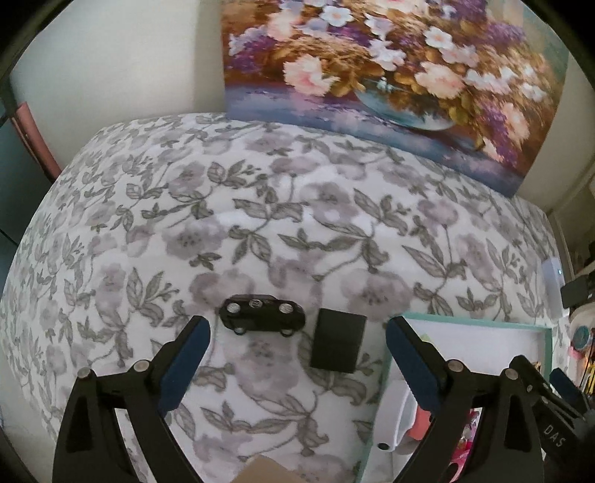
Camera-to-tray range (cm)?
Close to 17.7 centimetres.
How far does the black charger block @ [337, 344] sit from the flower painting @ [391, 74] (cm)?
The distance is about 35.3 centimetres.
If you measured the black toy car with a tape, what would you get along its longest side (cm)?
7.4 centimetres or so.
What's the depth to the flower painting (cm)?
It's about 23.2 centimetres away.
